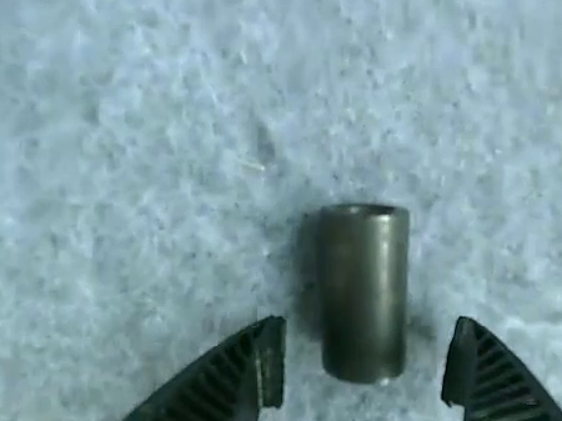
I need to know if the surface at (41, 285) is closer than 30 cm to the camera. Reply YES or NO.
YES
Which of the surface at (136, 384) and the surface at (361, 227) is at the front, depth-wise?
the surface at (361, 227)
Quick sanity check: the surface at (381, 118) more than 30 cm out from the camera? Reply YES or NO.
NO
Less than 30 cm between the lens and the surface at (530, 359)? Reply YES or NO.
YES
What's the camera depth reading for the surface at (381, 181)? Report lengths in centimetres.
roughly 12.1 cm
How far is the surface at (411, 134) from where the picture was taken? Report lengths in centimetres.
roughly 11.9 cm
